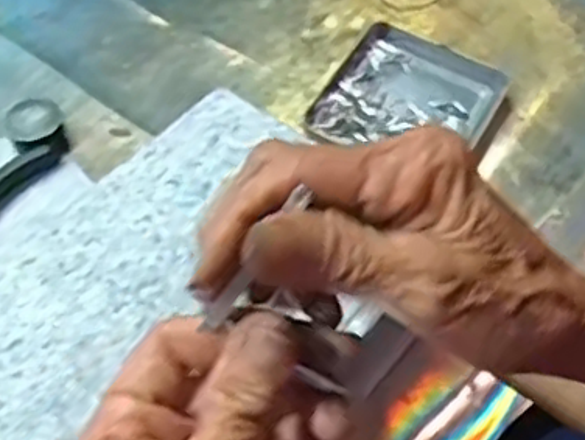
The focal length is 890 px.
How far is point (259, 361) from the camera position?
257 millimetres

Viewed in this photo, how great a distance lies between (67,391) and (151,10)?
0.302 m

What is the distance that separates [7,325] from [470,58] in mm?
314

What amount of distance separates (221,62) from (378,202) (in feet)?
1.082

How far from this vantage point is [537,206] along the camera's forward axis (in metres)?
0.489

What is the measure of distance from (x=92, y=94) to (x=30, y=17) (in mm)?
83

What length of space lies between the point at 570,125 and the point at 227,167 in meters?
0.222

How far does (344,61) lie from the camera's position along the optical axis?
55.6cm

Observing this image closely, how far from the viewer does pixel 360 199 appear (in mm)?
249

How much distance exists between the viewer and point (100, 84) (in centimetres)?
55.9

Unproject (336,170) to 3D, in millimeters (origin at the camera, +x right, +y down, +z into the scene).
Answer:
(12, -14, 247)

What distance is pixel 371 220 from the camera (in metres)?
0.251

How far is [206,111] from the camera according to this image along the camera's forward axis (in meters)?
0.440

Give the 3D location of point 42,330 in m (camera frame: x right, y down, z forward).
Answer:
(-0.100, 0.044, 0.379)

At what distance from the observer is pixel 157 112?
545mm

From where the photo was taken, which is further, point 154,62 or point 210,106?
point 154,62

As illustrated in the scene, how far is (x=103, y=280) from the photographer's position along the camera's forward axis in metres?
0.390

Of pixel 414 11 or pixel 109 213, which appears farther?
pixel 414 11

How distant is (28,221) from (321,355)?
0.282 m

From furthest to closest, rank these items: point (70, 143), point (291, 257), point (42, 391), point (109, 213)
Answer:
1. point (70, 143)
2. point (109, 213)
3. point (42, 391)
4. point (291, 257)

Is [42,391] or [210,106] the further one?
[210,106]

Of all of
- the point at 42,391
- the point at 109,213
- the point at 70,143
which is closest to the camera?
the point at 42,391

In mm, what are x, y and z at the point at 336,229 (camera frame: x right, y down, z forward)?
(12, 3, 245)
